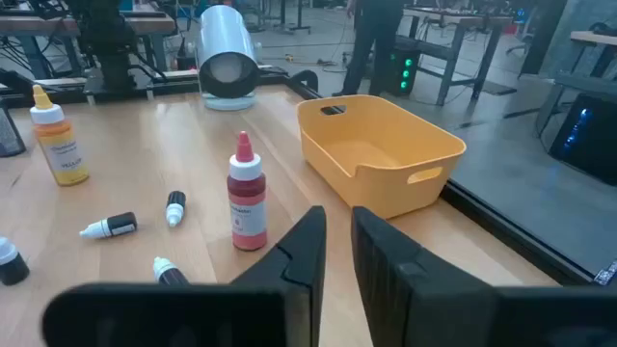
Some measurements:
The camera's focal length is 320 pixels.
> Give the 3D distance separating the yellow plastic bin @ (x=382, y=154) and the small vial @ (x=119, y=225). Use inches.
14.0
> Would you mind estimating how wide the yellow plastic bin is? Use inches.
8.6
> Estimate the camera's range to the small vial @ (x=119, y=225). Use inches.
12.2
